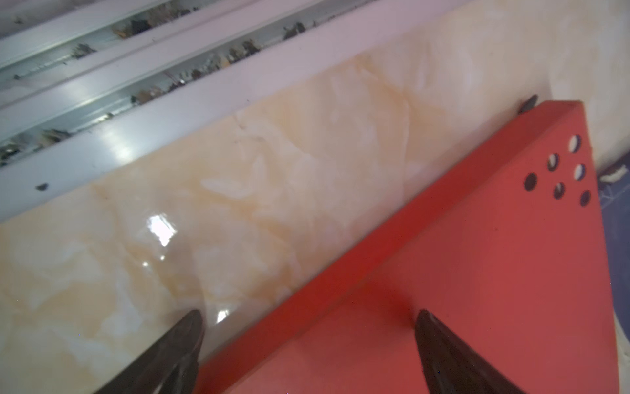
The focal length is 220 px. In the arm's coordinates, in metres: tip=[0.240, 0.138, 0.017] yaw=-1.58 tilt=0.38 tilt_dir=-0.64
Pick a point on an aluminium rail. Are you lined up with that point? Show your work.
Aluminium rail: at (102, 102)
Spot straight below the gripper: (305, 324)
Error right in the picture ≈ -0.077 m
Error up in the picture ≈ 0.085 m
Picture right, in the arm's axes = (cos(yaw), sin(yaw)) = (cos(-1.58), sin(-1.58)) = (-0.009, -1.000)
Picture up, in the arm's axes = (-sin(yaw), cos(yaw)) = (1.000, -0.009)
Move = error right × picture right + error up × picture up = -0.077 × (-0.009, -1.000) + 0.085 × (1.000, -0.009) = (0.086, 0.076) m
New position = tip + move = (0.240, 0.138) + (0.086, 0.076) = (0.326, 0.214) m
Distance to move = √(0.086² + 0.076²) = 0.115 m
Lined up (within 0.02 m)? 0.115 ≥ 0.02, so no
